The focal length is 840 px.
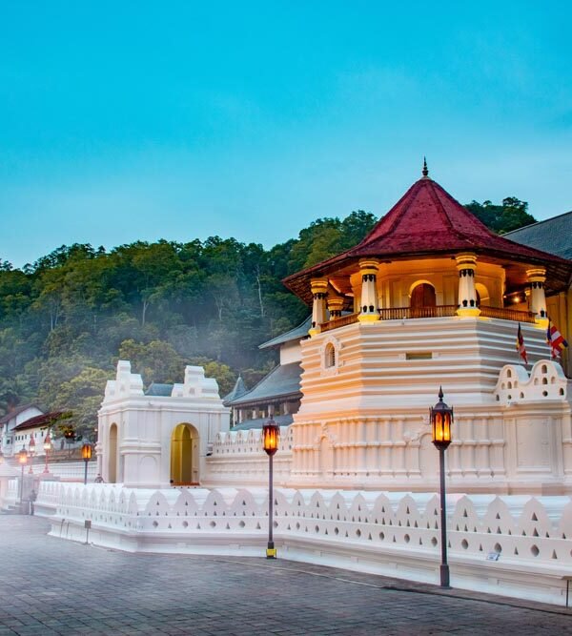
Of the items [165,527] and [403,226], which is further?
[403,226]

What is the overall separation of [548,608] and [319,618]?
9.46 feet

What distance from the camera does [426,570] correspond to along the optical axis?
12992 mm

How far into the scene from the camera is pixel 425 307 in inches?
934

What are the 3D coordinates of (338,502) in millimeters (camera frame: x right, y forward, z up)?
(986, 15648, -3428)

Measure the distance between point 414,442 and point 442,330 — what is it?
326 cm

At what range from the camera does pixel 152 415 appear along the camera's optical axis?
32594 millimetres

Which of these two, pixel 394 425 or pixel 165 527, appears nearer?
pixel 165 527

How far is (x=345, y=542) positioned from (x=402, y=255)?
35.0 ft

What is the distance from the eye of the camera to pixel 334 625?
368 inches

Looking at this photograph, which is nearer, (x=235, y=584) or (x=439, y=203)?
(x=235, y=584)

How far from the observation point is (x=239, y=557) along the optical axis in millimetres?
16328

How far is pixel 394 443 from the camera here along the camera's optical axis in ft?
74.5

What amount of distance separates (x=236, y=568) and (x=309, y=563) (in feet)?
5.77

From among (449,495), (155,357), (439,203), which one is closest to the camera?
(449,495)

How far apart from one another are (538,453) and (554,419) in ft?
3.16

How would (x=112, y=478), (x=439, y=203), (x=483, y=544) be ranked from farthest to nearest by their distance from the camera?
(x=112, y=478), (x=439, y=203), (x=483, y=544)

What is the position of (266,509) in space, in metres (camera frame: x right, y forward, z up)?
(-0.40, 17.30, -3.95)

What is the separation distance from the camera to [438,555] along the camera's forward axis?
12742 mm

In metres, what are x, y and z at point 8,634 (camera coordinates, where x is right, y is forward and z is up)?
(-2.92, 8.83, -3.33)

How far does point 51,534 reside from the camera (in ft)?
75.6

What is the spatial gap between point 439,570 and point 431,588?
0.62m

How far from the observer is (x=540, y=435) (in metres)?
21.2
